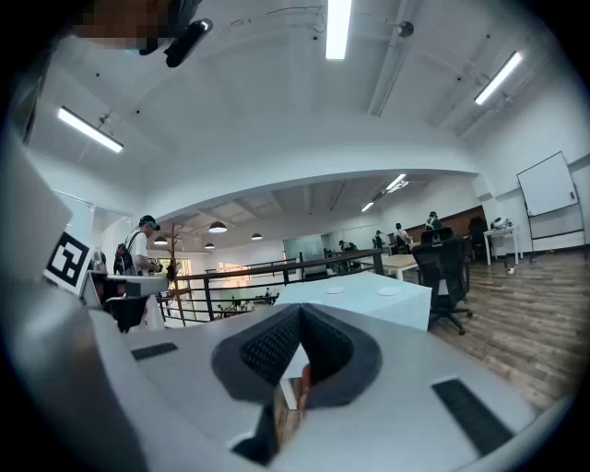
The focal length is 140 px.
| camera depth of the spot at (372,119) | 200cm |
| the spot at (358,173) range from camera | 190cm |
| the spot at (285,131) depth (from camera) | 205cm |
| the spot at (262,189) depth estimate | 201cm |
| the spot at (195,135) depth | 212cm |
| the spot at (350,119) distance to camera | 202cm |
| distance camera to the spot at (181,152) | 212cm |
